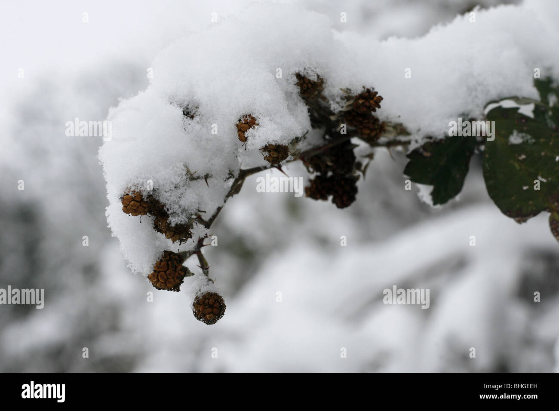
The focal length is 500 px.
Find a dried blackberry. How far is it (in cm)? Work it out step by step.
Pixel: (169, 272)
Edges: (158, 289), (180, 256)
Apparent size = √((180 − 158)² + (289 − 256)²) = 40 px
Actual size ≈ 1.1 cm
Depth = focal length × actual size ÷ apparent size = 500 × 1.1 ÷ 40 = 13.8 cm
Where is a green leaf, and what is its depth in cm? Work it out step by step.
Pixel: (441, 166)
Edges: (419, 183), (474, 137)
Apparent size = √((474 − 419)² + (183 − 137)²) = 72 px
Actual size ≈ 2.6 cm
Depth = focal length × actual size ÷ apparent size = 500 × 2.6 ÷ 72 = 18.1 cm
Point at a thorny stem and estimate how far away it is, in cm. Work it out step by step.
Pixel: (257, 170)
Edges: (179, 254), (408, 141)
Apparent size = √((408 − 179)² + (254 − 141)²) = 255 px
Actual size ≈ 7.6 cm
Depth = focal length × actual size ÷ apparent size = 500 × 7.6 ÷ 255 = 14.9 cm
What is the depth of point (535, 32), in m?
0.183
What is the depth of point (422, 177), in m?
0.179
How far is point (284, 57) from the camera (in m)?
0.148
